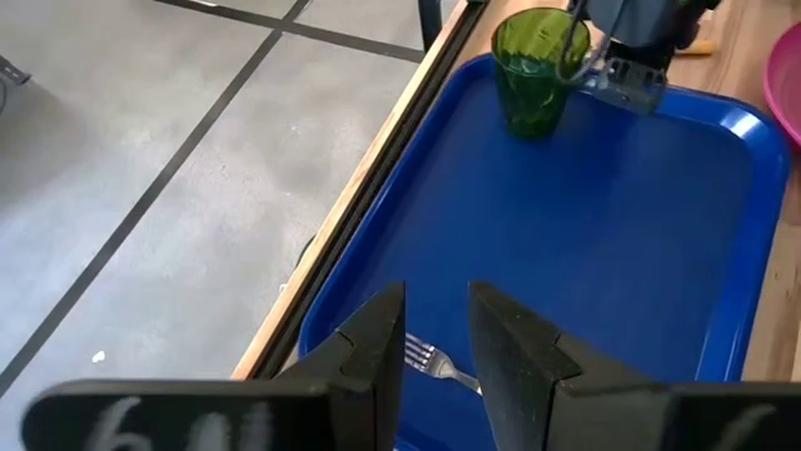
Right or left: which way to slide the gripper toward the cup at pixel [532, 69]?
right
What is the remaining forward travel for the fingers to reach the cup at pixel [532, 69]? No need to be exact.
0.35 m
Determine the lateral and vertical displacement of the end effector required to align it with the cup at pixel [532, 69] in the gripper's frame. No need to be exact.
right: 0.12 m, then up: 0.07 m
